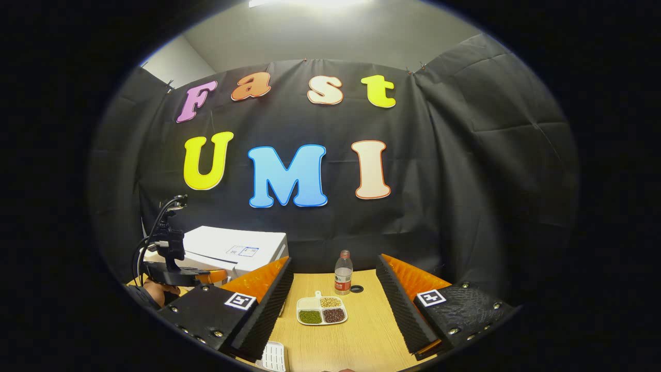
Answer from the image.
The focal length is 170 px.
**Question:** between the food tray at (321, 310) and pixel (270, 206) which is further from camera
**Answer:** pixel (270, 206)

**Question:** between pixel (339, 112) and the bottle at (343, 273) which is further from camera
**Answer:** pixel (339, 112)

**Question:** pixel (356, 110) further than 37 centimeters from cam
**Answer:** yes

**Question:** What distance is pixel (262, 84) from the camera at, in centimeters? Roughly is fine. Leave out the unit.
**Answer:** 63

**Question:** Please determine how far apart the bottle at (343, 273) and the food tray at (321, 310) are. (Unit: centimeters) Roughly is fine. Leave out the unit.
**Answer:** 17

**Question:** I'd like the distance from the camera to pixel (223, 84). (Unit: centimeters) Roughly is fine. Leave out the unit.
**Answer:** 59

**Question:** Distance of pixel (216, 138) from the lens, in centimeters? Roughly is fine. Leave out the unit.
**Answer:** 60

